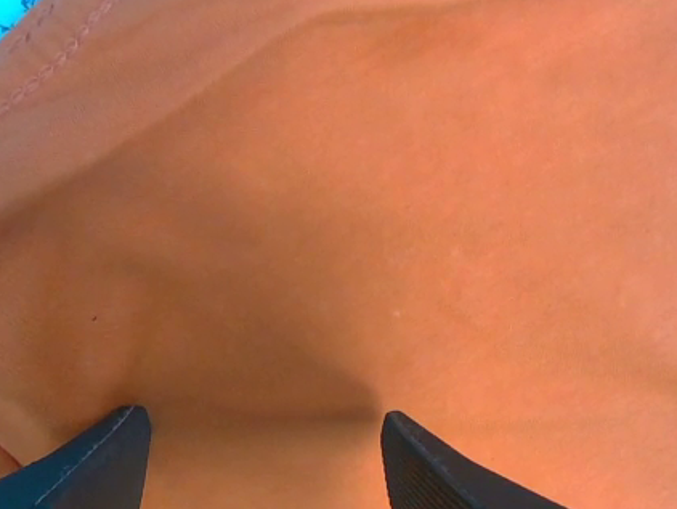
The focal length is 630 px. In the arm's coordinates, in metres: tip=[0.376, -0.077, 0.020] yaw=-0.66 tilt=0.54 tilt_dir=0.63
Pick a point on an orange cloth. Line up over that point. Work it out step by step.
Orange cloth: at (251, 204)
Where the gripper would land: (255, 411)
Gap right in the image ≈ -0.001 m
Gap up in the image ≈ 0.050 m
Image right, in the arm's axes = (cos(yaw), sin(yaw)) = (cos(-0.66), sin(-0.66)) = (0.790, -0.613)
Image up, in the arm's axes = (-sin(yaw), cos(yaw)) = (0.613, 0.790)
Move = gap right · image right + gap up · image up = -0.001 · (0.790, -0.613) + 0.050 · (0.613, 0.790) = (0.030, 0.040) m
Goal = tip + move = (0.376, -0.077) + (0.030, 0.040) = (0.406, -0.037) m
Distance to move = √(0.030² + 0.040²) = 0.050 m
Lined up before moving (within 0.02 m)? 0.050 ≥ 0.02, so no
